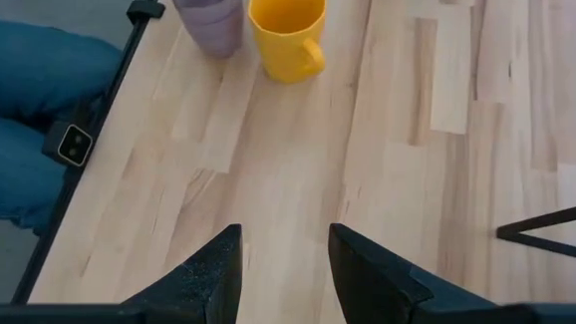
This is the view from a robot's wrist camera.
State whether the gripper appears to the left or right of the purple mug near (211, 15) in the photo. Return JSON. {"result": "right"}
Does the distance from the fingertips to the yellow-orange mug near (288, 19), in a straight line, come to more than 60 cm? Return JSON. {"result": false}
